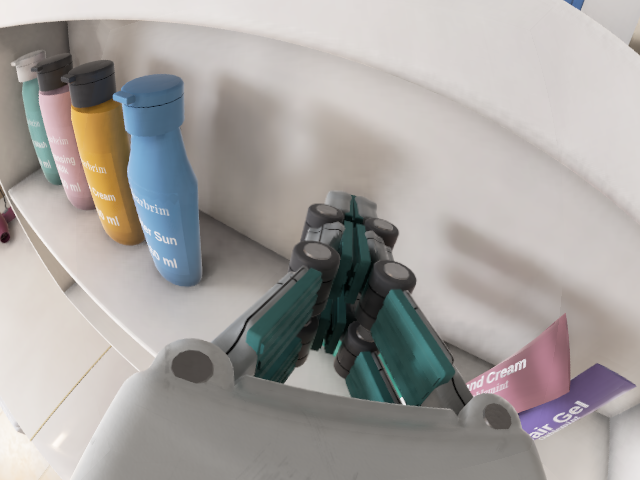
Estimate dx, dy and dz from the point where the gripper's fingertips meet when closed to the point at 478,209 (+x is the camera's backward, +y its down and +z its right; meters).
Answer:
(-0.012, -0.023, 0.081)

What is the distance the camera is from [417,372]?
7.1 centimetres

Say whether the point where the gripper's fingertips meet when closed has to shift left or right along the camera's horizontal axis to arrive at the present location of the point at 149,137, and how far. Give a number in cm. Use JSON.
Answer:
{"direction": "left", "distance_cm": 9.8}

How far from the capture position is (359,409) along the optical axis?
5.2 centimetres

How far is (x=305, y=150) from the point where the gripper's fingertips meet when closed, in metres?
0.078

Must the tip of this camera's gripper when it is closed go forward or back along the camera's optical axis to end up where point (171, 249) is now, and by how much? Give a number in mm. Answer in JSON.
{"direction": "forward", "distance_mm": 42}

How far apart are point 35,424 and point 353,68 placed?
89.3 cm

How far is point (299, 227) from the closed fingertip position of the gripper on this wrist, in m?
0.092

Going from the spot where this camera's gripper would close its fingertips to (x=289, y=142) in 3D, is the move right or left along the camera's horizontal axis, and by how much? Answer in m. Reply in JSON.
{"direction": "left", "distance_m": 0.029}

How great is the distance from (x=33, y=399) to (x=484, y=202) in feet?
3.030

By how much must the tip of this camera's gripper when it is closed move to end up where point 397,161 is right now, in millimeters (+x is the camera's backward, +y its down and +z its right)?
(-19, -50, 34)

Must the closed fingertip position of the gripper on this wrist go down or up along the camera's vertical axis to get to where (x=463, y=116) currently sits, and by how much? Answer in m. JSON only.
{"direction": "up", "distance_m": 0.067}

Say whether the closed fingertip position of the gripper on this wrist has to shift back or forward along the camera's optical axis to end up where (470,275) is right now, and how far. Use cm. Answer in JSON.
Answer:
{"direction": "forward", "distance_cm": 4.1}

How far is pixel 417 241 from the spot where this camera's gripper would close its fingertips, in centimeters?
7.0

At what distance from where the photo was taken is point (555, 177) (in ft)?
0.416

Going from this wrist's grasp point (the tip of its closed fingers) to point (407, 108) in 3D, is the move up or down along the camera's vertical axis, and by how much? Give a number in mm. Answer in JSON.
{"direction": "up", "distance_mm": 74}

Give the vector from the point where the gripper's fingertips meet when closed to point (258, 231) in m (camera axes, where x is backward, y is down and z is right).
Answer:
(-0.114, -0.013, -0.062)

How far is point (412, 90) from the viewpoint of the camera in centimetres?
13.9

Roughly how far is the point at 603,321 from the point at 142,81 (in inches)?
12.92

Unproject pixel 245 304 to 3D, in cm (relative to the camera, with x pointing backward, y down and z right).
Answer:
(-22.9, 4.9, -5.7)
